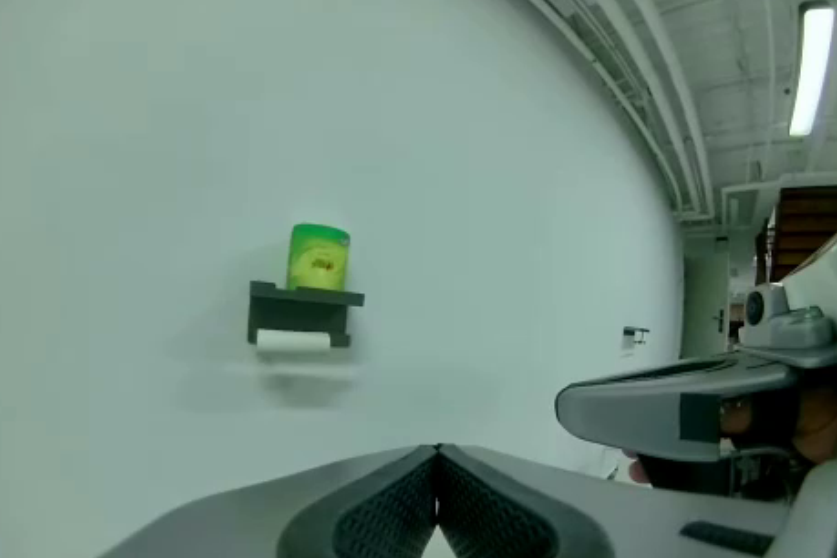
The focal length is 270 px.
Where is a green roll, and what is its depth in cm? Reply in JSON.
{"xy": [320, 250], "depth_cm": 38.0}
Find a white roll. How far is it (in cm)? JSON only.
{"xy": [270, 341], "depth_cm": 33.9}
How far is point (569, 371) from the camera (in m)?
0.976
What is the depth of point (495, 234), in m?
0.708
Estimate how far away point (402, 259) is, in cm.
55.4
